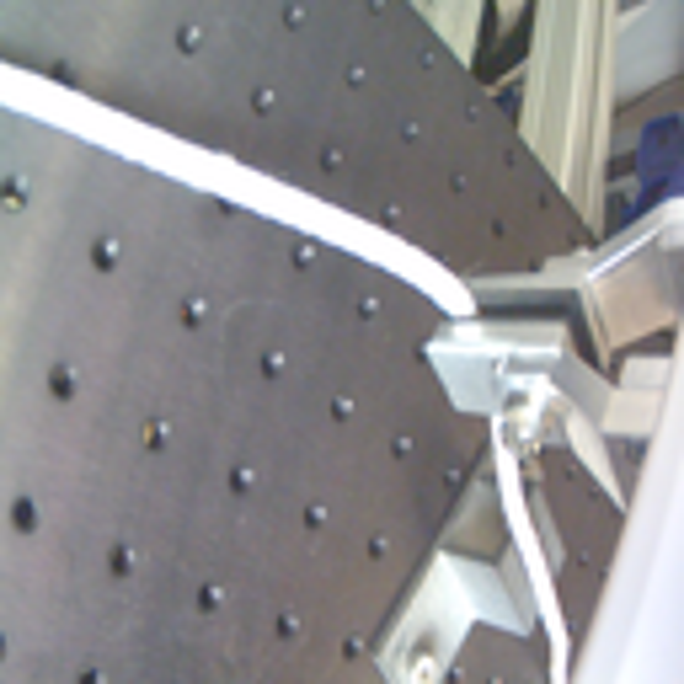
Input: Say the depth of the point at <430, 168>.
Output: 0.19m
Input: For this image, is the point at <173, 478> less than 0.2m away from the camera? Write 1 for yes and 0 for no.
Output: 1
